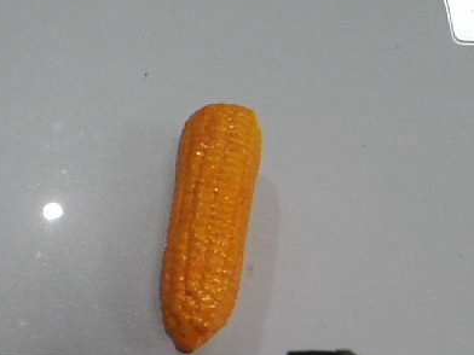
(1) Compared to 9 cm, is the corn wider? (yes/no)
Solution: No
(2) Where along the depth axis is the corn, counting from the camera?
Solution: 29.7 cm
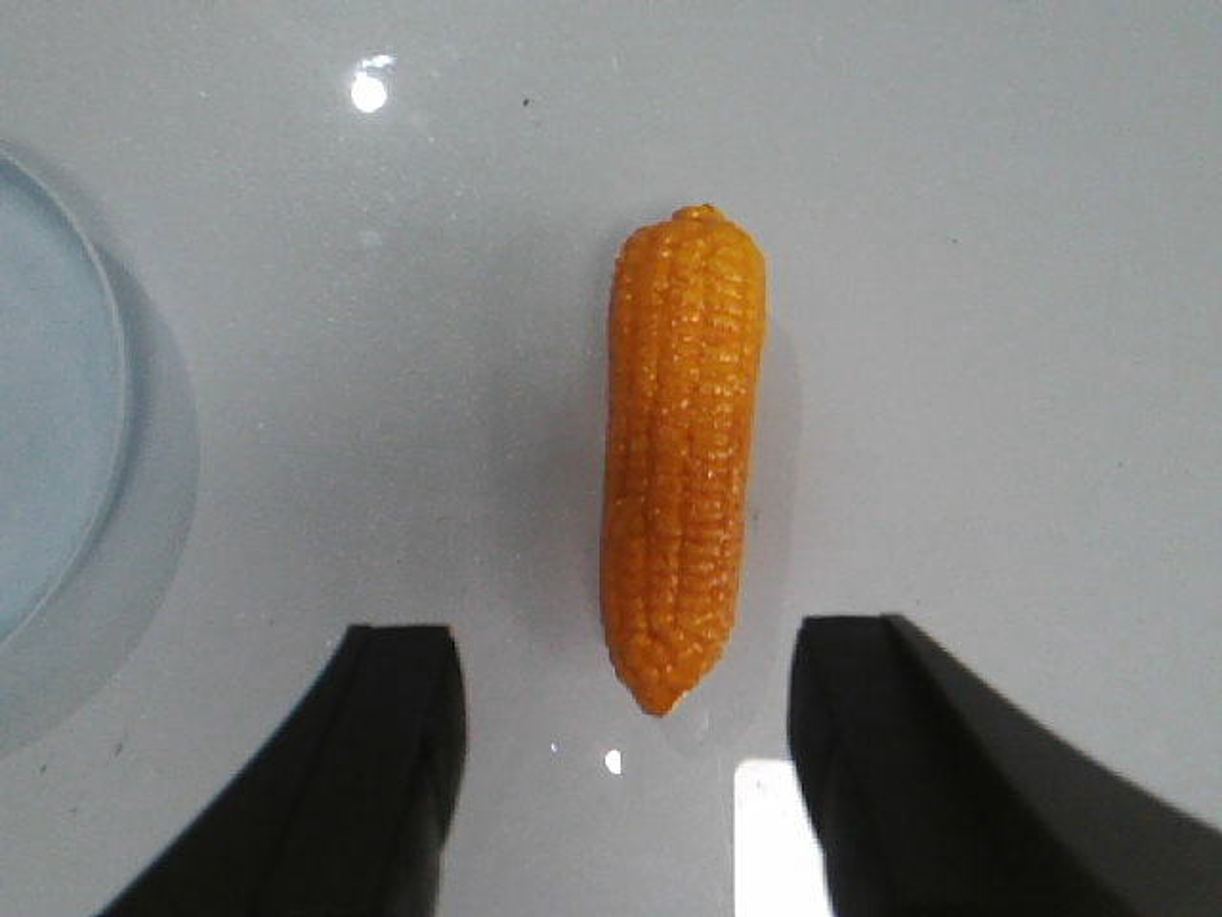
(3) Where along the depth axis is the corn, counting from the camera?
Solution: 24.5 cm
